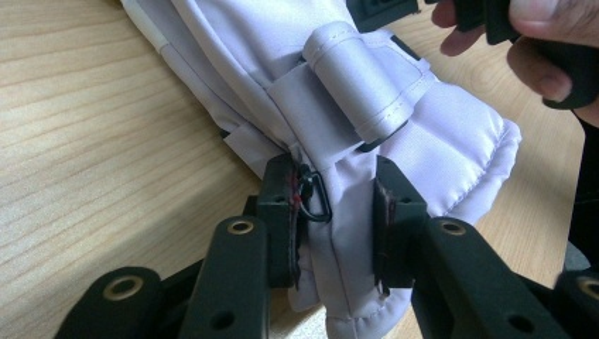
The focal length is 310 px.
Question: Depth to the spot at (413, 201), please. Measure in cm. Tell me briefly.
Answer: The camera sees the spot at (413, 201) at a depth of 7.6 centimeters.

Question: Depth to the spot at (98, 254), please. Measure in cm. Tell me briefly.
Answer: The camera sees the spot at (98, 254) at a depth of 9.1 centimeters.

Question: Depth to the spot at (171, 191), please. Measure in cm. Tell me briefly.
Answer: The camera sees the spot at (171, 191) at a depth of 10.9 centimeters.

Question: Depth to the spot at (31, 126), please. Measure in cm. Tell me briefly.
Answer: The camera sees the spot at (31, 126) at a depth of 9.7 centimeters.

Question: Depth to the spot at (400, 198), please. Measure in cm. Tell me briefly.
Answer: The camera sees the spot at (400, 198) at a depth of 7.7 centimeters.

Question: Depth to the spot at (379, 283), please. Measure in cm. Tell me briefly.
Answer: The camera sees the spot at (379, 283) at a depth of 8.7 centimeters.

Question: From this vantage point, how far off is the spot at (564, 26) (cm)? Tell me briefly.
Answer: The camera sees the spot at (564, 26) at a depth of 12.4 centimeters.

